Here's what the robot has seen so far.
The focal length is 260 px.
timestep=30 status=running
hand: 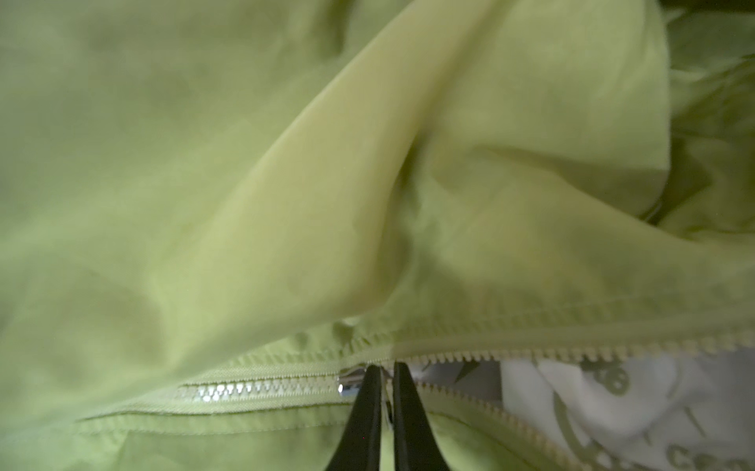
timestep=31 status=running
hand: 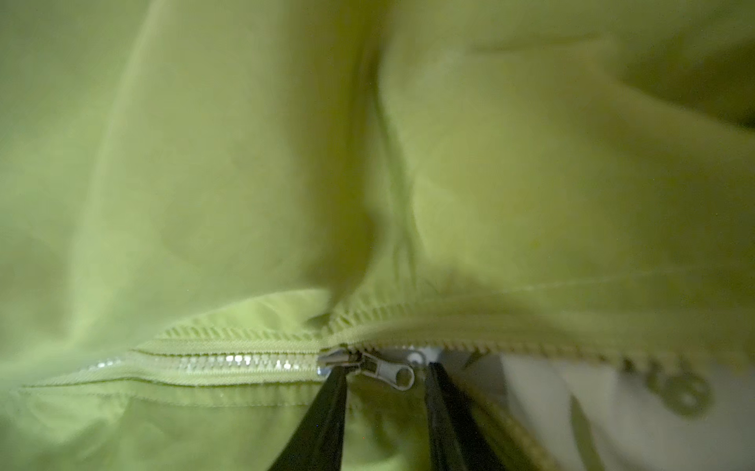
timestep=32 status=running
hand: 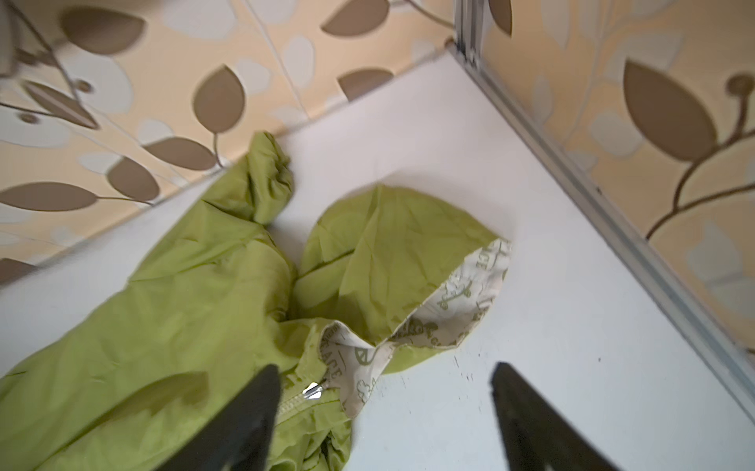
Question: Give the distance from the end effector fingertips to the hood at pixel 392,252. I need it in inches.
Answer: 7.8 in

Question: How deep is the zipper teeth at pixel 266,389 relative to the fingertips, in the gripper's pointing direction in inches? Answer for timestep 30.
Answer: 0.2 in

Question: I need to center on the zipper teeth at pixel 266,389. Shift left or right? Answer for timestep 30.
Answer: left

